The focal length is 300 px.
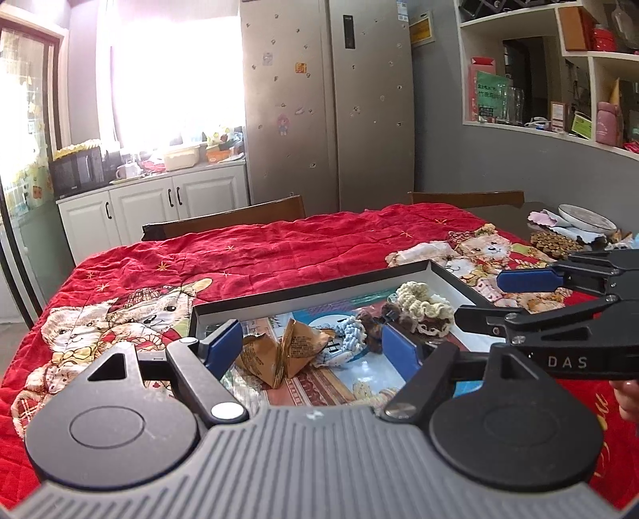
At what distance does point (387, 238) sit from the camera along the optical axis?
563mm

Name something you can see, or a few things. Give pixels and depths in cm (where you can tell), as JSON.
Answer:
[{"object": "plate", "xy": [587, 220]}, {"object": "shallow black-rimmed tray", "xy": [312, 288], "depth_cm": 35.8}, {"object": "red bear-print quilt", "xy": [280, 256], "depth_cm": 51.9}, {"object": "cream scrunchie", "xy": [419, 304], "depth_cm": 30.4}, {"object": "cork mat", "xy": [555, 242], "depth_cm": 52.5}, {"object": "pale blue scrunchie", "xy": [347, 340], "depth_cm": 27.3}]

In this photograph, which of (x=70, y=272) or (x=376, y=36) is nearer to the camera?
(x=376, y=36)

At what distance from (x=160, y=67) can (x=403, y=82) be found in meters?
1.724

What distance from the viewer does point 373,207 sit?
1.596 meters

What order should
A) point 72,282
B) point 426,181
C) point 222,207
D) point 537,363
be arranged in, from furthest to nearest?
point 222,207 → point 426,181 → point 72,282 → point 537,363

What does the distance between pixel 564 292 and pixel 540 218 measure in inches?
16.51

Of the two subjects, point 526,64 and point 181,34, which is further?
point 181,34

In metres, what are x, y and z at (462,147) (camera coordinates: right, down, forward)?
(0.711, -0.515, 1.254)

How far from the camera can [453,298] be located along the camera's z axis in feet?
1.149

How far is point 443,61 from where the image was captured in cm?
119.9

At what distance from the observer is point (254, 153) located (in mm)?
1350

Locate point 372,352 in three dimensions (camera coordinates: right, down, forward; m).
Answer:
(0.058, 0.101, 0.289)

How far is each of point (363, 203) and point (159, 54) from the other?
187.8 cm

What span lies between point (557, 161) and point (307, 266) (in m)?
0.986

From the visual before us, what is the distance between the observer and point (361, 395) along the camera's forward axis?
24.1cm

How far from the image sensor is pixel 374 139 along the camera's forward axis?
1.463 m

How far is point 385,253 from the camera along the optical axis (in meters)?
0.507
